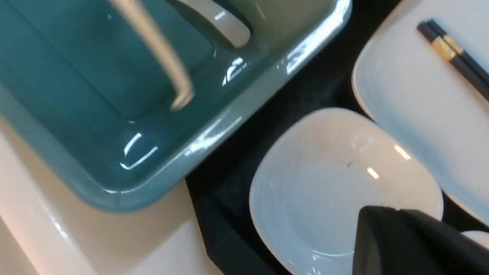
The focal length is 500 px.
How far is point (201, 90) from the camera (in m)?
0.392
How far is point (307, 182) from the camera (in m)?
0.369
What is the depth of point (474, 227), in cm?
37.1
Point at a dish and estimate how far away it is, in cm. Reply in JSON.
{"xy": [336, 168], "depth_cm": 37.4}
